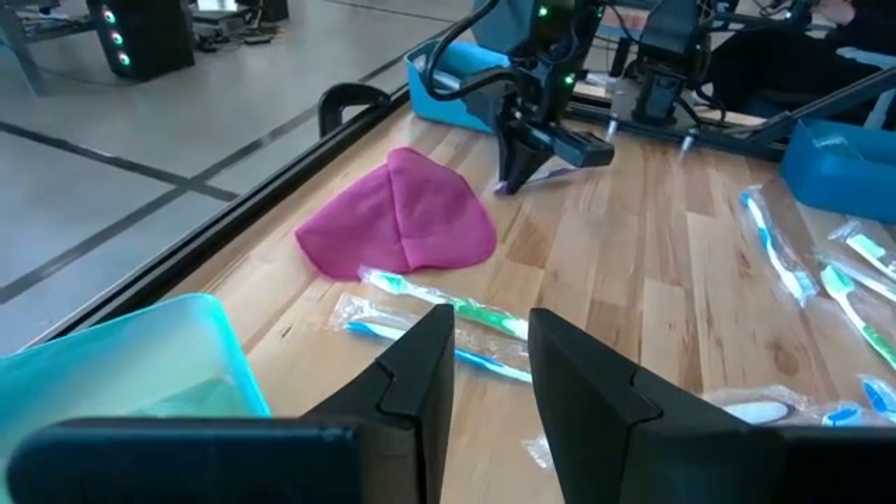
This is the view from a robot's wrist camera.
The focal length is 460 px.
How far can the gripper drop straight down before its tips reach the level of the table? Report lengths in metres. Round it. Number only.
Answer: 0.18
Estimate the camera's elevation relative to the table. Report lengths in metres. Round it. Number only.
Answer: 0.26
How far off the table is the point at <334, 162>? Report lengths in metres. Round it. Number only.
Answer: 0.00
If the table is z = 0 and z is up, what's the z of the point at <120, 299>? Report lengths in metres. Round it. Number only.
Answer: 0.02
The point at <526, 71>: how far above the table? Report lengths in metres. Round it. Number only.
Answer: 0.14
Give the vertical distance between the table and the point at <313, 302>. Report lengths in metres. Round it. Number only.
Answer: 0.00
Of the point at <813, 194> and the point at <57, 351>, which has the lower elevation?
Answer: point at <813, 194>
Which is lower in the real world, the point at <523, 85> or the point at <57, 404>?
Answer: point at <57, 404>
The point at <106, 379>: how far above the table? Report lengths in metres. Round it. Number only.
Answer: 0.03
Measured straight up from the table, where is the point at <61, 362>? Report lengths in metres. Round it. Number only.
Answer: 0.05
